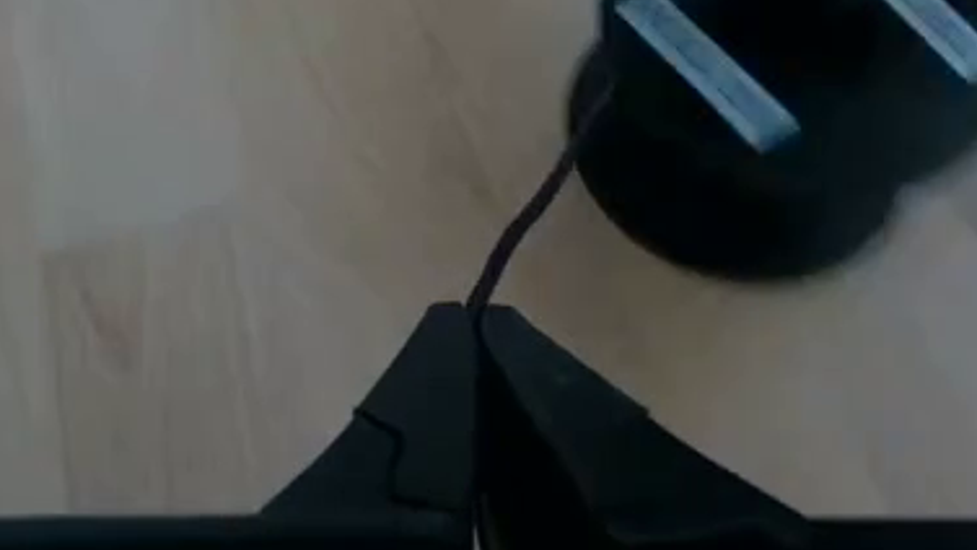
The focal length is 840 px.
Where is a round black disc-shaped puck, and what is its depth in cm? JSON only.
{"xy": [745, 177], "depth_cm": 13.4}
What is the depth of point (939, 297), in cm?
15.4
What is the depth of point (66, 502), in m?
0.138
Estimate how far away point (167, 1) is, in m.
0.185
